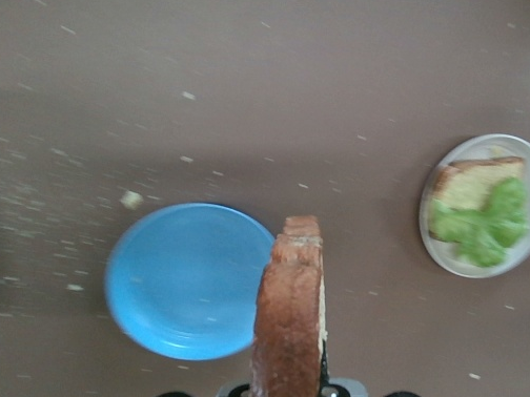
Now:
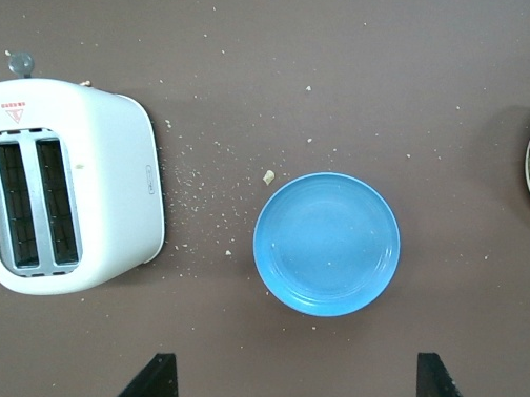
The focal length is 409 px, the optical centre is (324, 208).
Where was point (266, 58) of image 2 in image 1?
[132, 48]
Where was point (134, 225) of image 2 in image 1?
out of view
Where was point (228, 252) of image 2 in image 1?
[74, 286]
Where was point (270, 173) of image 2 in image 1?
[133, 195]
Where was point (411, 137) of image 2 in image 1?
[308, 165]
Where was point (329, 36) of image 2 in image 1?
[219, 32]
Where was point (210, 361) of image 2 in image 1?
out of view
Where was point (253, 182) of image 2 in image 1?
[110, 204]
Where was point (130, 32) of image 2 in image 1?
out of view
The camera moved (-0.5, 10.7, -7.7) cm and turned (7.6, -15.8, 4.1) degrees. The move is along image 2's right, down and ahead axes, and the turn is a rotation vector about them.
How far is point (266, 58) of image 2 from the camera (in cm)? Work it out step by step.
Match in image 1: (132, 48)
Lens distortion: small
With the camera's turn undone = (132, 48) rotated by (-7.6, 15.8, -4.1) degrees = (254, 127)
Shift in y = 127 - 58 = 69 px
Pixels from centre = 127 - 208 = -81 px
Depth = (focal length * move down - pixels from centre * move ahead) / shift = (409 * 10.7 - (-81) * (-7.7)) / 69 = (4376.3 - 623.7) / 69 = 3752.6 / 69 = 54.4 cm
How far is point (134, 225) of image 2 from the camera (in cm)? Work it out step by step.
Match in image 1: out of view, so can't triangulate
Depth by eye: about 47.5 cm
